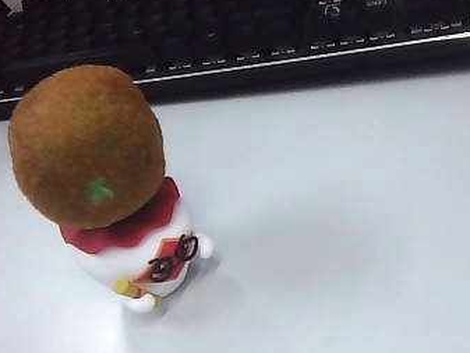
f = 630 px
Operator: i need the depth for the kiwi
[cm] Answer in a sentence.
Robot: The kiwi lies at roughly 22.4 centimeters from the camera.
Operator: For a 2.5 centimeters opening, is the kiwi narrow enough?
Robot: no
